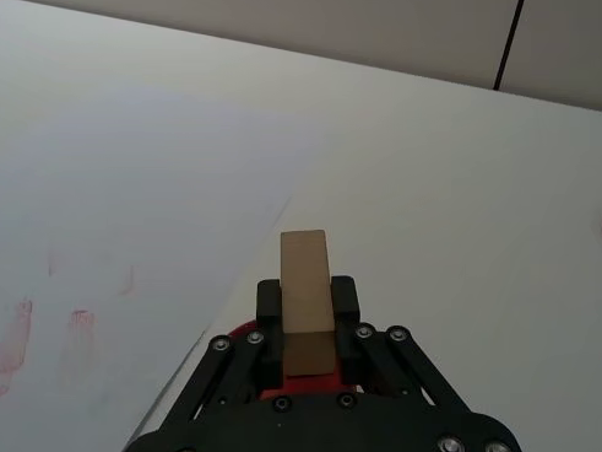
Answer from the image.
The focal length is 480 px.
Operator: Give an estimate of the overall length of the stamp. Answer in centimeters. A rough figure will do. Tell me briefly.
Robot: Roughly 5 cm at its longest.
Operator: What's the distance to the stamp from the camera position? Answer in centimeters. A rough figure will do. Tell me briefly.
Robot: I'd estimate 17 cm.
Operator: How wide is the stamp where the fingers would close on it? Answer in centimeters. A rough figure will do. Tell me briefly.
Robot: 2 cm wide.
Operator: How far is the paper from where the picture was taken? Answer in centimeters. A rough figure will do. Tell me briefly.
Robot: Approximately 31 cm.
